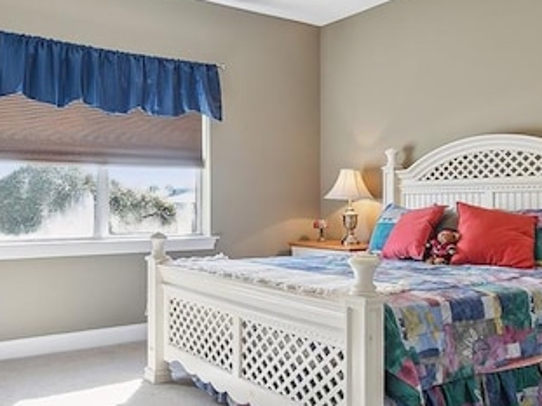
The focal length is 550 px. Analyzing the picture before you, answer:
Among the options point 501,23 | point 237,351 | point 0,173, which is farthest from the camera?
point 501,23

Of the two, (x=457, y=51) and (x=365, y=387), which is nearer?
(x=365, y=387)

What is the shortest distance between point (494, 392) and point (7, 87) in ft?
10.8

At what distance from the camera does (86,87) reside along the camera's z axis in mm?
3876

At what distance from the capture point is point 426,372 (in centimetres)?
231

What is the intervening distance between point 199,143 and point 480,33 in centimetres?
220

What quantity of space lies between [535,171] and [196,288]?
241 cm

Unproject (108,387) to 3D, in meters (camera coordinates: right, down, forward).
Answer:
(-0.95, 1.09, 3.10)

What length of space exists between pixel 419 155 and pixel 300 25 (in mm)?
1673

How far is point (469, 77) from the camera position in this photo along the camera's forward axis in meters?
4.47

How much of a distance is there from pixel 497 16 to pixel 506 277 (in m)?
2.13

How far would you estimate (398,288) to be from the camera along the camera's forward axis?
2585mm

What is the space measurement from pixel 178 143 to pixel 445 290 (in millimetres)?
2529

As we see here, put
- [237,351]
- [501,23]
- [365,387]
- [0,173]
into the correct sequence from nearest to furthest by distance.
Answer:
[365,387] < [237,351] < [0,173] < [501,23]

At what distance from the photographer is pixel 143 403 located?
2913 millimetres

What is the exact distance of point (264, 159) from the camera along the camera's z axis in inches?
199

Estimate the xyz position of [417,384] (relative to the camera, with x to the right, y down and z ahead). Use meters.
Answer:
(0.54, 0.70, 2.25)

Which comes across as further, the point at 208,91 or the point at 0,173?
the point at 208,91

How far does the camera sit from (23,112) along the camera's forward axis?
3.63 metres

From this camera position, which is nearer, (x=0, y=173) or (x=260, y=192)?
(x=0, y=173)

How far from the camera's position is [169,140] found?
440 cm

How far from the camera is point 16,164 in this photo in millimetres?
3649

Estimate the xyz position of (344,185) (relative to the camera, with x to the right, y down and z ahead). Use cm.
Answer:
(57, -14, 479)
